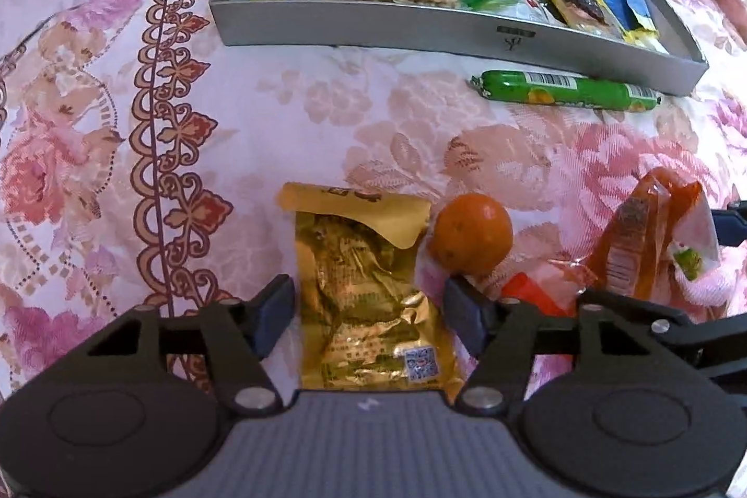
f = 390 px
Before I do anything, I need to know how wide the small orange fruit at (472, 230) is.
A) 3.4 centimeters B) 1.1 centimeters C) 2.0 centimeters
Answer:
A
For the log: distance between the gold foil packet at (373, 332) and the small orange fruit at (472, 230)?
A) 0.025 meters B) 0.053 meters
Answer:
B
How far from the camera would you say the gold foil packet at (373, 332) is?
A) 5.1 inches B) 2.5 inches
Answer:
A
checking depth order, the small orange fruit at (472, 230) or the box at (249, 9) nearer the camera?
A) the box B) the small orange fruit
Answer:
B
